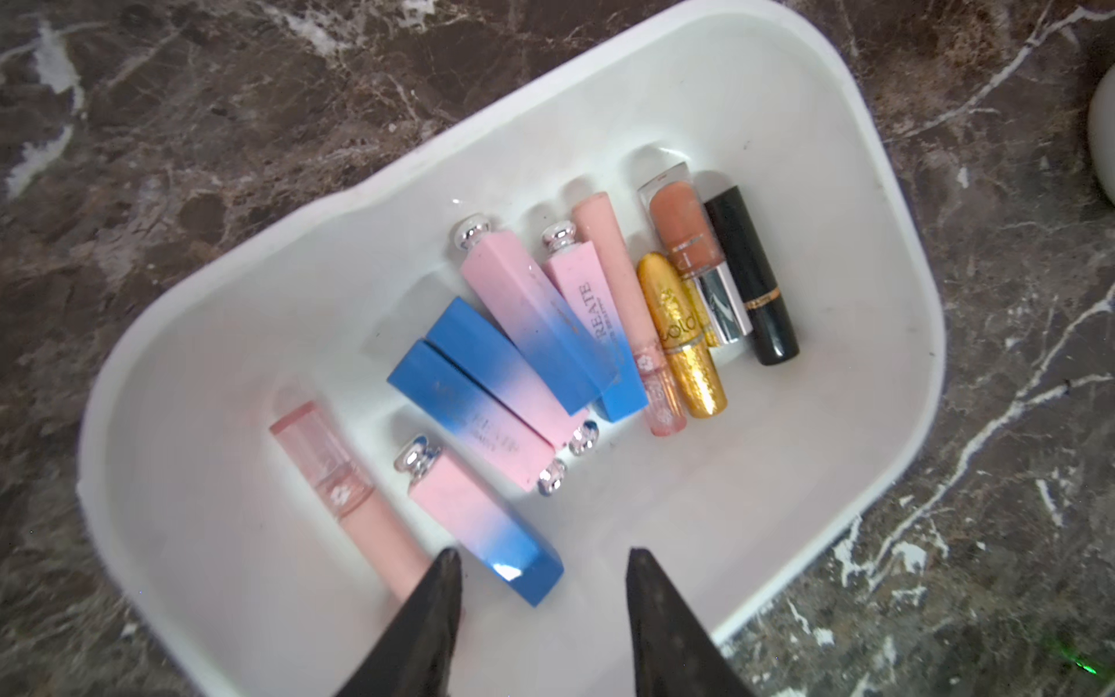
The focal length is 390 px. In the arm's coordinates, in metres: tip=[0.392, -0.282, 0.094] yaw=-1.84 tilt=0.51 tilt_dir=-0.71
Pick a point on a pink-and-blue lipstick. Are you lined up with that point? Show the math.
Pink-and-blue lipstick: pixel (475, 520)
Where the gripper would land: (508, 479)
Error right in the picture ≈ -0.013 m
Error up in the picture ≈ -0.015 m
Picture right, in the arm's axes = (cos(yaw), sin(yaw)) = (cos(-1.84), sin(-1.84)) = (-0.266, -0.964)
Picture up, in the arm's axes = (-sin(yaw), cos(yaw)) = (0.964, -0.266)
Move = error right · picture right + error up · picture up = -0.013 · (-0.266, -0.964) + (-0.015) · (0.964, -0.266) = (-0.011, 0.017) m
New position = tip + move = (0.392, -0.282) + (-0.011, 0.017) = (0.381, -0.265) m
Length of the move = √((-0.011)² + 0.017²) = 0.02025 m
Lined up (within 0.02 m)? 0.02025 ≥ 0.02, so no
